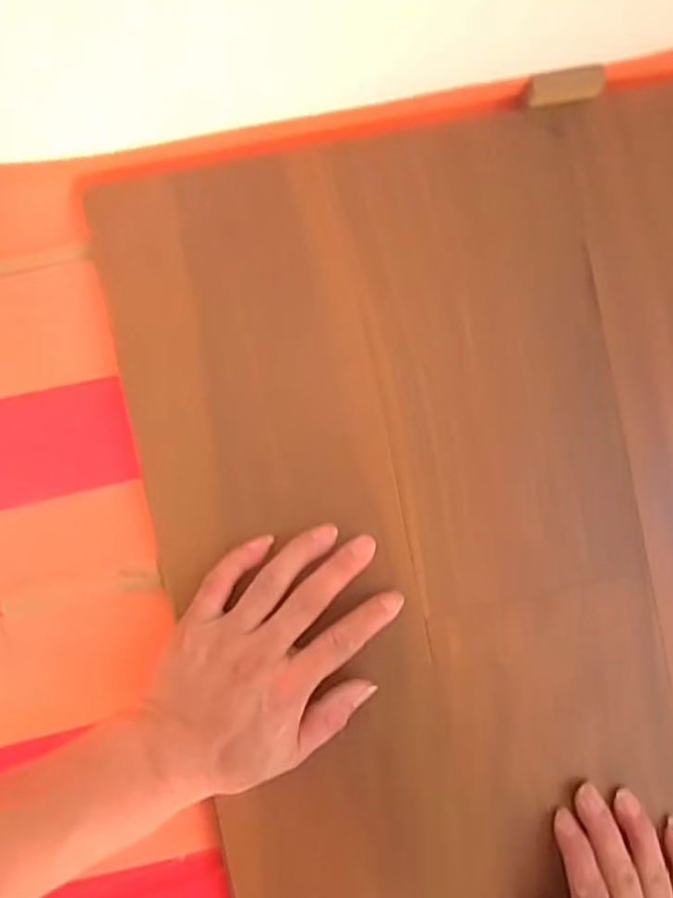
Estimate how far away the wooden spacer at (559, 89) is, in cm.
44.6
